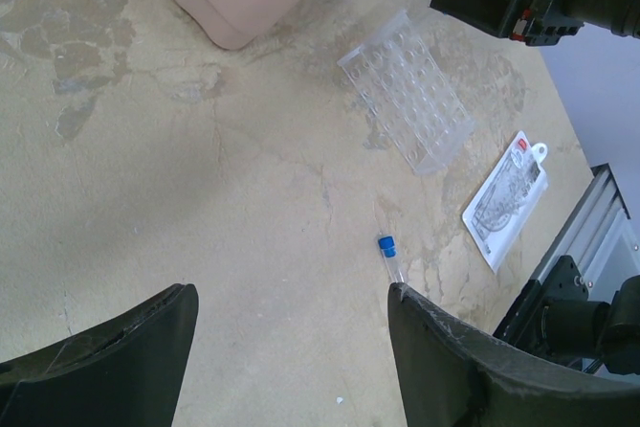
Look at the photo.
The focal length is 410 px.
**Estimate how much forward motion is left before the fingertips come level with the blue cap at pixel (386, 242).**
Still 152 mm.

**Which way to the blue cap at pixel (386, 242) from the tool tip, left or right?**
Right!

